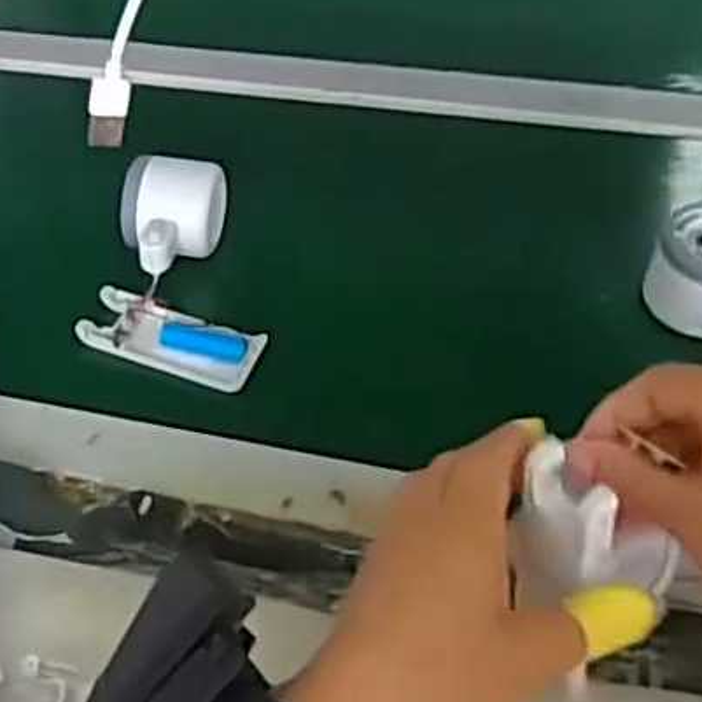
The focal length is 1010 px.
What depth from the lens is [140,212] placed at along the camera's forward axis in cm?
58.1

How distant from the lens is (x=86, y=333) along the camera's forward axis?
56.4cm

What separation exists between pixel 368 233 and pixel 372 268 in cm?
3.1

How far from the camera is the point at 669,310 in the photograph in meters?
0.596

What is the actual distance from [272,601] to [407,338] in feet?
1.553

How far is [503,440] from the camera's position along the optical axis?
41.5cm

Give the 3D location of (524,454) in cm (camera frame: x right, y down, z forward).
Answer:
(6.3, 3.9, 40.8)

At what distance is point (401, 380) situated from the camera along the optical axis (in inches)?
35.34

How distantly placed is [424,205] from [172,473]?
0.436 m

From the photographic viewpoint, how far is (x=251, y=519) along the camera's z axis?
0.503m

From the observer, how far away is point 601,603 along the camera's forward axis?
0.380 metres

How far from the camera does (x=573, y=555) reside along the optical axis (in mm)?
393

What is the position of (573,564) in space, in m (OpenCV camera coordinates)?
(0.078, 0.077, 0.394)

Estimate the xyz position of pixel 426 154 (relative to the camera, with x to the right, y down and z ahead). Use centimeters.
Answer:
(6.0, -16.8, 87.3)

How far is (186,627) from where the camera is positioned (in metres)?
0.335

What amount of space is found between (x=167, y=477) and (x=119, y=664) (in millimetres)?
185

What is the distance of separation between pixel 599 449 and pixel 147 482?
225 mm
